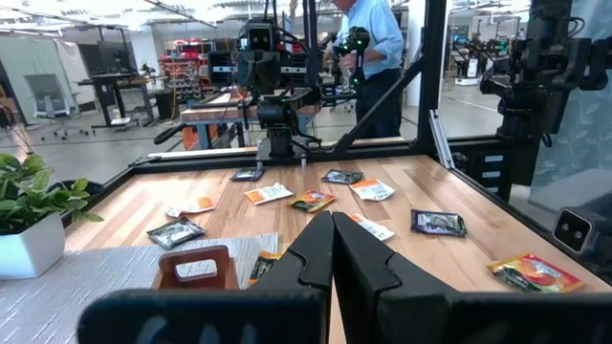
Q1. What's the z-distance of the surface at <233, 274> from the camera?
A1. Looks like 0.31 m.

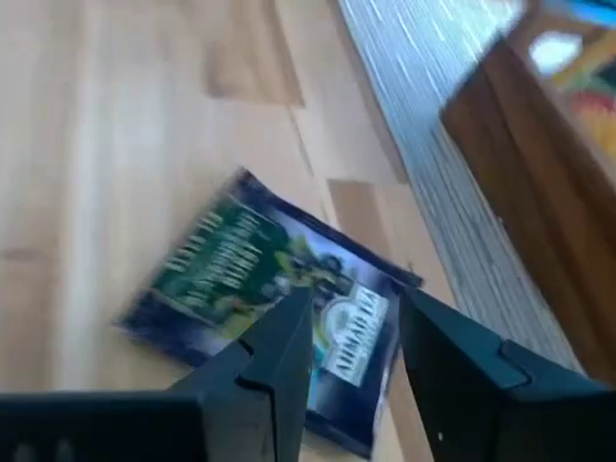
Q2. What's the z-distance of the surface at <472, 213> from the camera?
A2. Looks like 0.19 m.

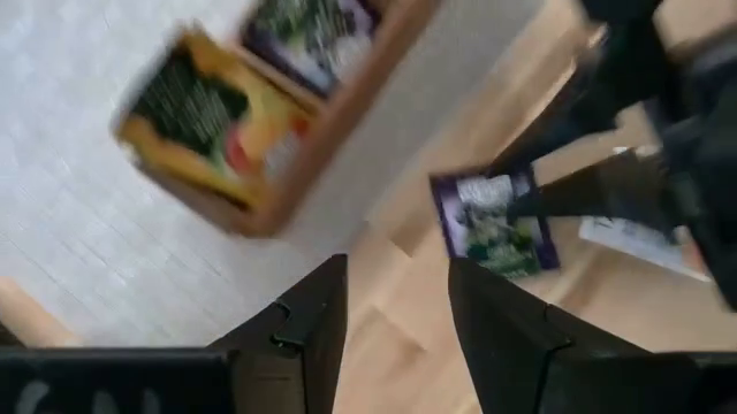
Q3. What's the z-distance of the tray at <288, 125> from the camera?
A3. Looks like 0.21 m.

